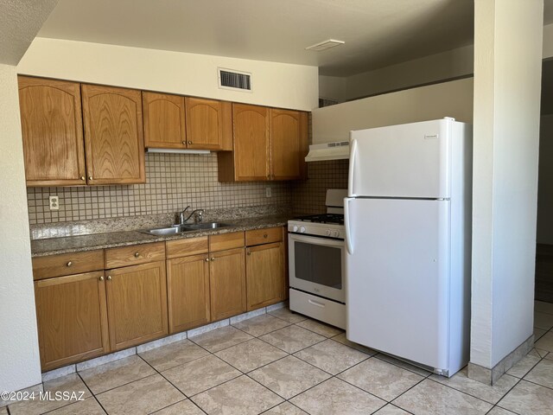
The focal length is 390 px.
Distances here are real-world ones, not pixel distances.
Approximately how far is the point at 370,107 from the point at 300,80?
0.87m

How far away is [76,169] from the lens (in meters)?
2.84

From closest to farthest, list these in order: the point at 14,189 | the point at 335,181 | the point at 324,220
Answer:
the point at 14,189 < the point at 324,220 < the point at 335,181

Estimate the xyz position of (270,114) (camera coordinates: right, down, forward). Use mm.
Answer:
(-66, -946, 3953)

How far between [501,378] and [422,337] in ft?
1.78

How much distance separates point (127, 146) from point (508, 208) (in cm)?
277

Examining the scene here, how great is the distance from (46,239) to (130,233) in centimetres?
60

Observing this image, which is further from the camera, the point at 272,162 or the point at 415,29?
the point at 272,162

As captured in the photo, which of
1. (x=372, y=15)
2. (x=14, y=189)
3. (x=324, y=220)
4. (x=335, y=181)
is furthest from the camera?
(x=335, y=181)

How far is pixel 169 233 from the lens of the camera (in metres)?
3.47

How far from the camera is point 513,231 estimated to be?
2545mm

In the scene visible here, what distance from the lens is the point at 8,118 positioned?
2.24m

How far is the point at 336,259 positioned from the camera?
3.24 meters

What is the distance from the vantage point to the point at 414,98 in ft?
10.8

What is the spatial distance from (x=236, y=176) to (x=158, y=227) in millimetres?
864

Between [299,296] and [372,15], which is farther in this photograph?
[299,296]

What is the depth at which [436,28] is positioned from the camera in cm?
302

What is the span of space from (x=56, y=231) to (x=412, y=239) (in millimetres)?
2638

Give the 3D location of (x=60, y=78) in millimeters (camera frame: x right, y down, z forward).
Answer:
(-1524, -913, 2744)

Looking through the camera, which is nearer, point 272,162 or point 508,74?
point 508,74

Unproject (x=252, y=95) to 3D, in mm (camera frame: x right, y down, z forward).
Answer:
(-231, -1087, 3771)

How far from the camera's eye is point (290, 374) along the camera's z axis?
2.57 metres

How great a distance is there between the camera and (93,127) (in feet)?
9.55
